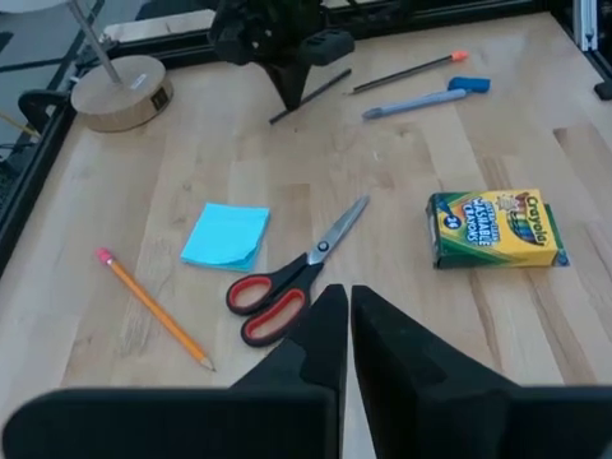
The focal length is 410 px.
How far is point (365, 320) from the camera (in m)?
0.087
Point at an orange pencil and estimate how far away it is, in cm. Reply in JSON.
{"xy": [106, 256], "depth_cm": 43.7}
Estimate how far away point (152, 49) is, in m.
0.668
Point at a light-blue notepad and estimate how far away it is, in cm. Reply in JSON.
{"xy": [222, 247], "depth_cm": 42.4}
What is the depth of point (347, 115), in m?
0.529
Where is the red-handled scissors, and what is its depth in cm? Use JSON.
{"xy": [278, 305], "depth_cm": 37.7}
